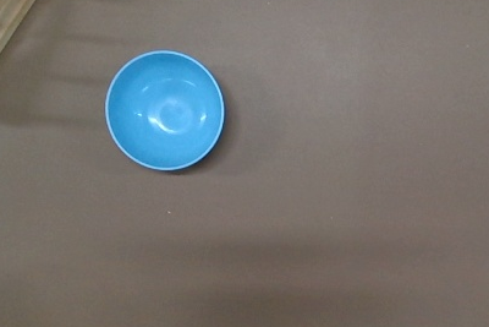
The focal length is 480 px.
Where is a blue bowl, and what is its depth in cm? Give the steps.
Location: (163, 103)
Endpoints: (122, 68), (207, 153)
Apparent span = sqrt((207 - 122)^2 + (153 - 68)^2) = 120 px
Actual span: about 13.4 cm
Depth = focal length * actual span / apparent span = 480 * 13.4 / 120 = 53.6 cm
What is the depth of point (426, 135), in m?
0.596
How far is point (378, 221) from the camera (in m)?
0.605
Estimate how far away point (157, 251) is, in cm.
60.2
